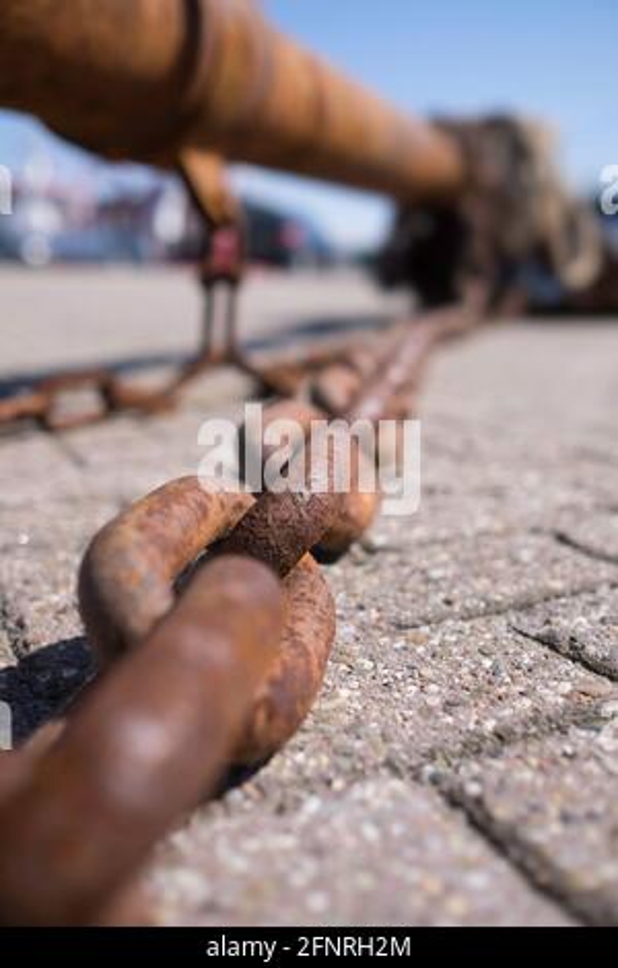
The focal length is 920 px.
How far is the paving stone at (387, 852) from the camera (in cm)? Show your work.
Endpoints: (157, 909), (560, 909)
Physical size ≈ 11.0 cm
Apparent size = 560 - 157 = 403 px
Depth = focal length × physical size / apparent size = 920 × 11.0 / 403 = 25.1 cm
